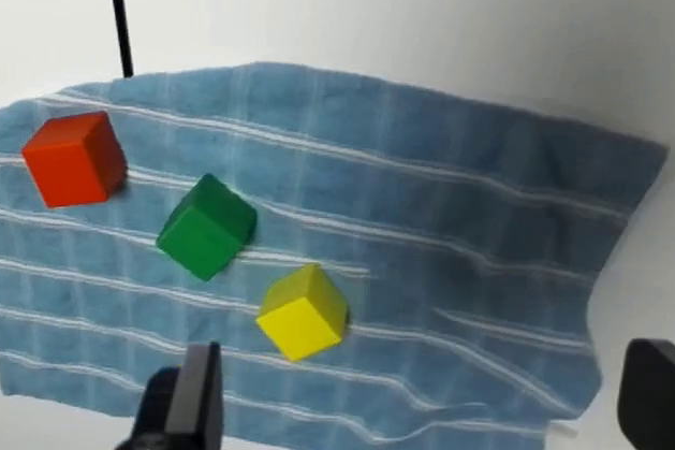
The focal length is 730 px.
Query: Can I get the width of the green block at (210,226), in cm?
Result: Just about 5.5 centimetres.
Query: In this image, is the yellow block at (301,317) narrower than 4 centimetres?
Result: no
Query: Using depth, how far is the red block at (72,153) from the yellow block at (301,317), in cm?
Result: About 20.6 centimetres.
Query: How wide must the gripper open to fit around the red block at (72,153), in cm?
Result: That'd be about 6.7 centimetres.
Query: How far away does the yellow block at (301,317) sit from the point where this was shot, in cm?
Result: Estimated at 56.2 centimetres.
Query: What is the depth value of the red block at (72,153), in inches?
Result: 20.3 inches, roughly.
